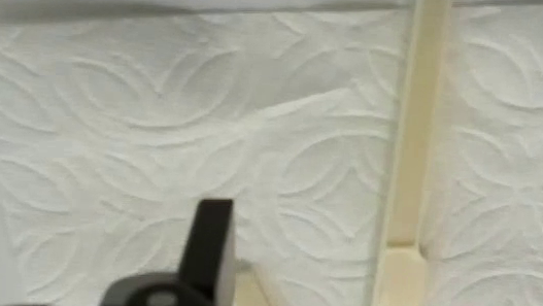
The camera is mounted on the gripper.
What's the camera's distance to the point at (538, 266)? approximately 23.5 centimetres
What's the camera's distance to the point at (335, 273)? approximately 23.5 centimetres
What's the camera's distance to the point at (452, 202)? approximately 22.3 centimetres
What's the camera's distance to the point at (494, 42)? approximately 19.6 centimetres
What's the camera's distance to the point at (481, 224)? approximately 22.7 centimetres
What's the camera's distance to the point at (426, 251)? approximately 23.3 centimetres
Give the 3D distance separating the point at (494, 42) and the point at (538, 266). approximately 7.9 centimetres
